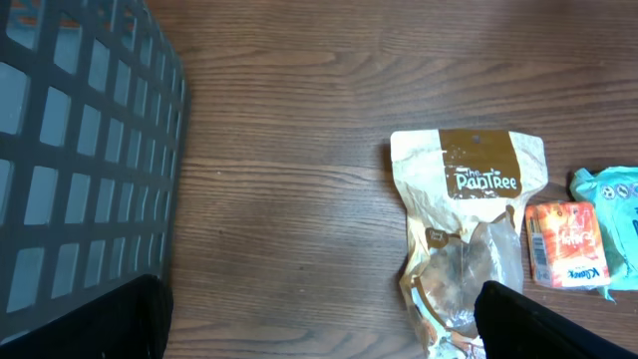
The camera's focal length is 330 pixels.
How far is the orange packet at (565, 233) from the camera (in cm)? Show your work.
Actual size ≈ 7.4 cm
Edges: (562, 204), (572, 287)
Apparent size = √((572 − 562)² + (287 − 204)²) = 84 px
Distance from the camera = focal length × actual size / apparent size = 330 × 7.4 / 84 = 29.1 cm
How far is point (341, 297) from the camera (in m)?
0.316
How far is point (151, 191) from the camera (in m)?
0.260
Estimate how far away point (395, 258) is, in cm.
31.9
